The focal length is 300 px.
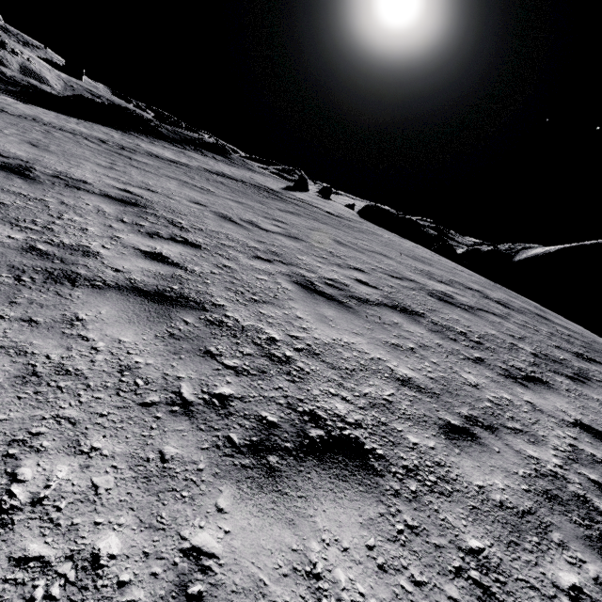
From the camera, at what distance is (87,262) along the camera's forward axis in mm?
3221

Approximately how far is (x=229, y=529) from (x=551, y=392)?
484cm

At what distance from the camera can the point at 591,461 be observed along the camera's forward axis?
9.75 ft

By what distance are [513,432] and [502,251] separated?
92.4 feet

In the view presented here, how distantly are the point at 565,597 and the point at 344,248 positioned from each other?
8.60 metres

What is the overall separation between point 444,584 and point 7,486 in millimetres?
2026

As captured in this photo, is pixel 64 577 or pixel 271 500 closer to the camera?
pixel 64 577

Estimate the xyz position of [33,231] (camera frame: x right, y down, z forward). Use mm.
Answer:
(-3072, -794, 3455)

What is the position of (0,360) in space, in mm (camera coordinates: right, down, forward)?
(-1775, 353, 1777)

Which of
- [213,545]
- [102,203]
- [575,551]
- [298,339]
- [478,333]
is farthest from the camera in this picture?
[478,333]

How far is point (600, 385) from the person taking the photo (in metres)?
5.28

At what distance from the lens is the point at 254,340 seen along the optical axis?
294cm

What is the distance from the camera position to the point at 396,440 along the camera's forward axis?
2.30 meters

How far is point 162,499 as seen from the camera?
1396 mm

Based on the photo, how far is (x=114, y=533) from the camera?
122cm

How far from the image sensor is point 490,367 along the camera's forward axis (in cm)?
439

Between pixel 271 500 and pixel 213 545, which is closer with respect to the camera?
pixel 213 545

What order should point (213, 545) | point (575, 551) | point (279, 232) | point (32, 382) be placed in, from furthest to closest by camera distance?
point (279, 232)
point (575, 551)
point (32, 382)
point (213, 545)

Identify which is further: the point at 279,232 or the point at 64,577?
the point at 279,232

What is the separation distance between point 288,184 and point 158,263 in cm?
2731

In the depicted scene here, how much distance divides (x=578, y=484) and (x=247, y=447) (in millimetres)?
2868

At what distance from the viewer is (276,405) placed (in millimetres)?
2207

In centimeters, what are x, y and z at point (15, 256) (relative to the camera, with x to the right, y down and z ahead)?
(-271, -42, 286)
